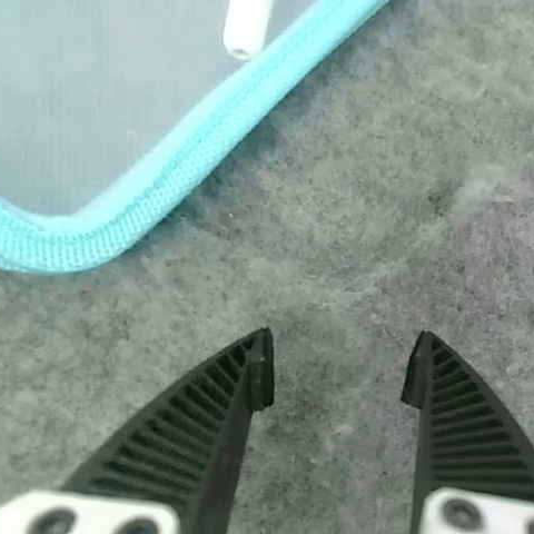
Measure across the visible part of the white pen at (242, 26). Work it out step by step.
Real size ≈ 1.2 cm
Edge pixels: (225, 23), (266, 32)
Apparent size = √((266 − 225)² + (32 − 23)²) = 42 px
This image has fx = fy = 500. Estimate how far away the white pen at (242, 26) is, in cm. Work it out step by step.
Distance = focal length × real size ÷ apparent size = 500 × 1.2 ÷ 42 = 14.3 cm
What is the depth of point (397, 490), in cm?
14.2
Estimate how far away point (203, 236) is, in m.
0.14
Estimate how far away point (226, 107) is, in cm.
13.9
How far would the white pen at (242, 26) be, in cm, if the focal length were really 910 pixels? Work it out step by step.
Distance = focal length × real size ÷ apparent size = 910 × 1.2 ÷ 42 = 26.0 cm
